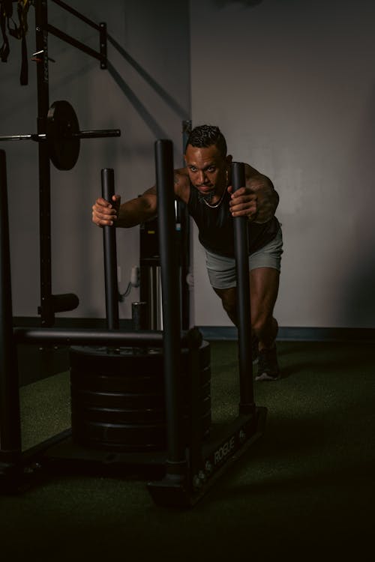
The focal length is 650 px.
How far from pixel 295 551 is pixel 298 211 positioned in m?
3.43

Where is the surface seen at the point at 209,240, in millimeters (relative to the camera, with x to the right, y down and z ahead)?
(102, -188, 2973)

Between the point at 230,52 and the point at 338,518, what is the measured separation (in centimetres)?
376

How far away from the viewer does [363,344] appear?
4.30 meters

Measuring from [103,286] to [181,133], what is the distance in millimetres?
1366

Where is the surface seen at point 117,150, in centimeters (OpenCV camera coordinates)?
(-56, -104, 516)

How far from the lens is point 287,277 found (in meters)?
4.52

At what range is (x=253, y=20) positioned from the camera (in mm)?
4469

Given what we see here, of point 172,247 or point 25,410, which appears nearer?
point 172,247

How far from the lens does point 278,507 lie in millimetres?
1484

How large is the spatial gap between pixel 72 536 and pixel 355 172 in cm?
355

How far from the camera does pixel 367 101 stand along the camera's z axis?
4.30m

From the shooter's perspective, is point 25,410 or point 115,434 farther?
point 25,410

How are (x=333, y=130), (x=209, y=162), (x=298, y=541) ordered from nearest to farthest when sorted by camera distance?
1. (x=298, y=541)
2. (x=209, y=162)
3. (x=333, y=130)

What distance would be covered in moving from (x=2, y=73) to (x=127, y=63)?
1.11 metres

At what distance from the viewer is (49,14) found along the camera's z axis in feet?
17.2

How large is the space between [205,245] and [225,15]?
2.23m

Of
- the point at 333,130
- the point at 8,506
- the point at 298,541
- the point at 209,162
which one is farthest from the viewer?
the point at 333,130

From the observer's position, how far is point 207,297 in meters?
4.68

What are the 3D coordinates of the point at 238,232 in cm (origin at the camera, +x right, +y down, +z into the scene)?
(15, -14, 193)

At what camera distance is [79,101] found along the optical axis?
5215mm

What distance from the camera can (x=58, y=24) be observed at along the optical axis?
205 inches
